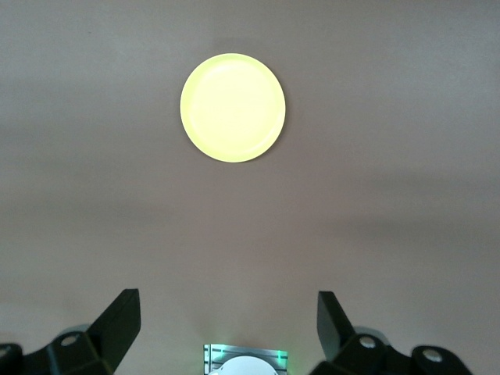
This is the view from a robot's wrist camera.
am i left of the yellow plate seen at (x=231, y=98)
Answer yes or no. no
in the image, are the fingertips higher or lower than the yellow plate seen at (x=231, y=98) lower
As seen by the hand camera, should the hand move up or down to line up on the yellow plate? up
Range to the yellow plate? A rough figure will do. approx. 21 in
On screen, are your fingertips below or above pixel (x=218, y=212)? below
